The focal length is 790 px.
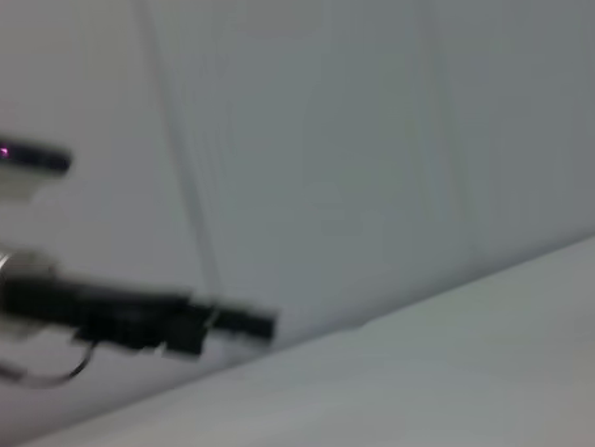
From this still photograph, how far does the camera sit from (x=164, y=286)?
912mm

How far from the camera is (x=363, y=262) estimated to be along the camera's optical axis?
1018 millimetres

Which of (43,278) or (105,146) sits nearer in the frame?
(43,278)

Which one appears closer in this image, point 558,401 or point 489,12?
point 558,401

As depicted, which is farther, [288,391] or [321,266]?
[321,266]

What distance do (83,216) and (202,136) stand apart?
0.527 feet

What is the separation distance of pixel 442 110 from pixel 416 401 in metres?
0.476

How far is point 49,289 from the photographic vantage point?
1.744 feet

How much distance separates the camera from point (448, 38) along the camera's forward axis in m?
1.056

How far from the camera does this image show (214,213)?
36.69 inches

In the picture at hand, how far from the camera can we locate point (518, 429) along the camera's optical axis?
2.004ft

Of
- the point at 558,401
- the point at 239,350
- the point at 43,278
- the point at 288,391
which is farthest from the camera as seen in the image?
the point at 239,350

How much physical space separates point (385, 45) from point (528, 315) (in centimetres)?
38.7

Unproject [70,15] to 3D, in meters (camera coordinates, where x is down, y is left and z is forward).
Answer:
(-0.222, 0.241, 0.854)

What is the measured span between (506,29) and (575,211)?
0.947ft

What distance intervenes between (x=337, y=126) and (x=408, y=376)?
35.2 cm

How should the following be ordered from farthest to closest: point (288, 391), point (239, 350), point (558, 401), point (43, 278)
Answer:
point (239, 350) > point (288, 391) > point (558, 401) > point (43, 278)

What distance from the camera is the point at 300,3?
0.963m

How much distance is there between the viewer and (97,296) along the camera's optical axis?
0.523m

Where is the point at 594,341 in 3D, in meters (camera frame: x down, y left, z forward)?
(0.113, -0.283, 0.756)

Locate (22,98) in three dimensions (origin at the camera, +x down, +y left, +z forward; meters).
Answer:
(-0.130, 0.285, 0.840)

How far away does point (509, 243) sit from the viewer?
1116 millimetres

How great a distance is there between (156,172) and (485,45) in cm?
49.2
